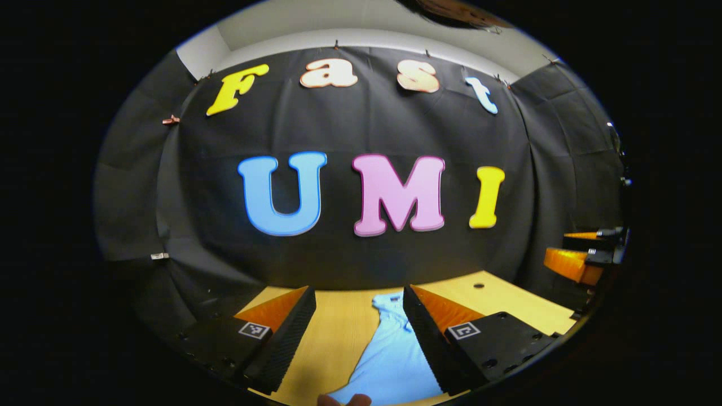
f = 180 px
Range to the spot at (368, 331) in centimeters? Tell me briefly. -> The scene depth at the spot at (368, 331) is 38.7 centimetres.
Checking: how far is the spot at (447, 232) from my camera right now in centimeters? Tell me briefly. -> The spot at (447, 232) sits 65.9 centimetres from the camera.
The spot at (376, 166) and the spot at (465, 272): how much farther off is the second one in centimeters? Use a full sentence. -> In this image, the spot at (465, 272) is behind the spot at (376, 166) by roughly 11.0 centimetres.
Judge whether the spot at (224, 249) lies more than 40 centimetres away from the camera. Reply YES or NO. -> YES.
